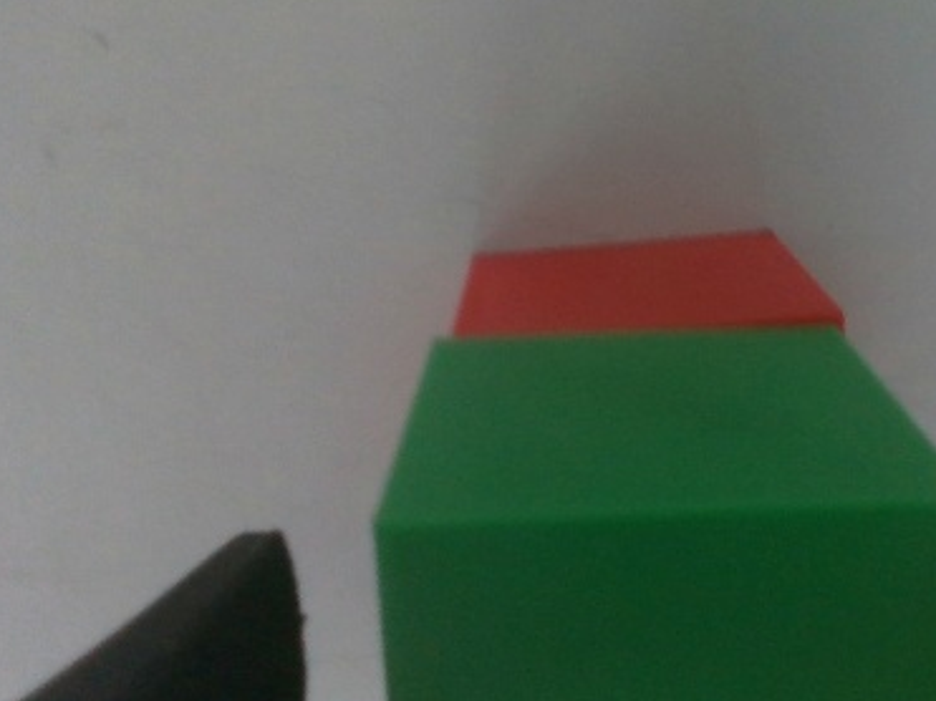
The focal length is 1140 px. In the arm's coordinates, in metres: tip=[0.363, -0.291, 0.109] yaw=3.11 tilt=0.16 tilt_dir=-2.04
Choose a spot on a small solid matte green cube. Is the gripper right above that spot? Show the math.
Small solid matte green cube: at (674, 525)
Where the gripper would land: (663, 595)
Gap right in the image ≈ 0.000 m
Gap up in the image ≈ 0.013 m
Image right, in the arm's axes = (cos(yaw), sin(yaw)) = (cos(3.11), sin(3.11)) = (-1.000, 0.032)
Image up, in the arm's axes = (-sin(yaw), cos(yaw)) = (-0.032, -1.000)
Move = gap right × image right + gap up × image up = 0.000 × (-1.000, 0.032) + 0.013 × (-0.032, -1.000) = (0.000, -0.013) m
Goal = tip + move = (0.363, -0.291) + (0.000, -0.013) = (0.363, -0.304) m
Distance to move = √(0.000² + (-0.013)²) = 0.013 m
Lined up (within 0.02 m)? 0.013 < 0.02, so yes
